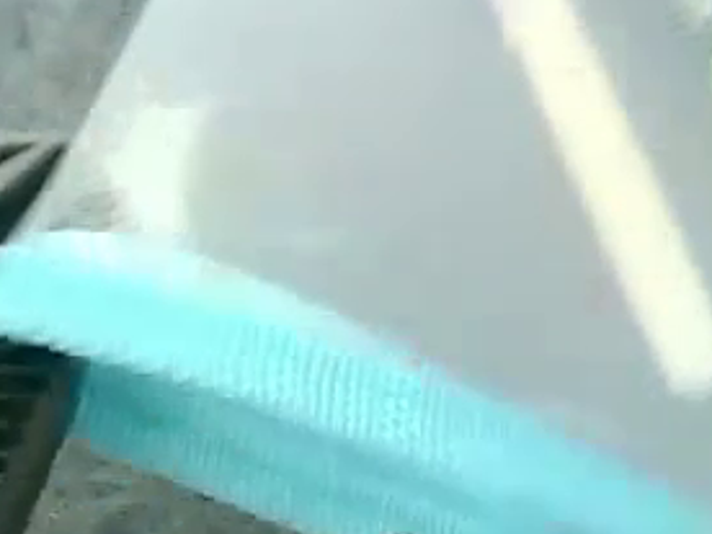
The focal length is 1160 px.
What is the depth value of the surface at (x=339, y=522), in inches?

7.0 inches

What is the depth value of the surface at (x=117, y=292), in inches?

5.9 inches

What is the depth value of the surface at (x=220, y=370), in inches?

5.8 inches

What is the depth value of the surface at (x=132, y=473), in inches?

10.3 inches

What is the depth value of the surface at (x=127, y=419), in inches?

6.8 inches

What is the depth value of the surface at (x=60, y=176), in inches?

6.5 inches

